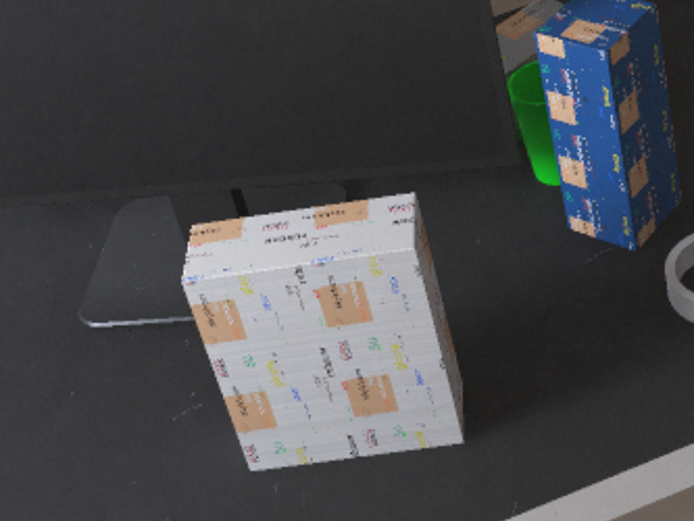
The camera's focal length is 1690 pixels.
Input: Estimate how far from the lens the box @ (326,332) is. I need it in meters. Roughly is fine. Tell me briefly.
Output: Estimated at 1.2 metres.
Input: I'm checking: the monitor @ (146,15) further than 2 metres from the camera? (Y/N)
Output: N
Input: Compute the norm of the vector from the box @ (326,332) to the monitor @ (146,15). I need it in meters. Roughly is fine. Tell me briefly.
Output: Straight line: 0.3 metres.
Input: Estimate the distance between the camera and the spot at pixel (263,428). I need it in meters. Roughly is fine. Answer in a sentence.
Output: Its depth is about 1.3 metres.
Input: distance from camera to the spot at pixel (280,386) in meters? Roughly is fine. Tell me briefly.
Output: Maybe 1.2 metres.
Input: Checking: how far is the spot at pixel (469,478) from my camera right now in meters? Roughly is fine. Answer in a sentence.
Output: The camera is 1.2 metres from the spot at pixel (469,478).
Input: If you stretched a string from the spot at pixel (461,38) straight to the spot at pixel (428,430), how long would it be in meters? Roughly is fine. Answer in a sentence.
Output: It comes to 0.3 metres.
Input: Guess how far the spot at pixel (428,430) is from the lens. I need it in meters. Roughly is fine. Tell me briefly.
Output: Roughly 1.3 metres.
